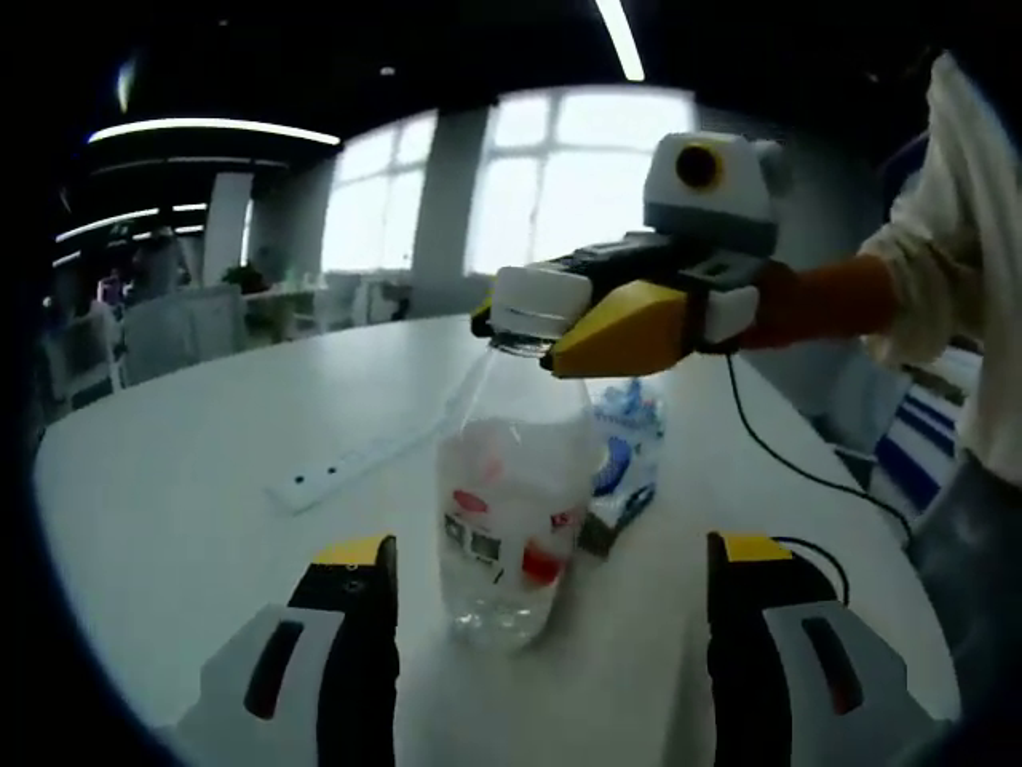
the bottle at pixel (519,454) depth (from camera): 10.3 cm
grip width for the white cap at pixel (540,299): 2.8 cm
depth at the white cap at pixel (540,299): 9.6 cm
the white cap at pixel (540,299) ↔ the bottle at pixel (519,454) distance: 4.7 cm
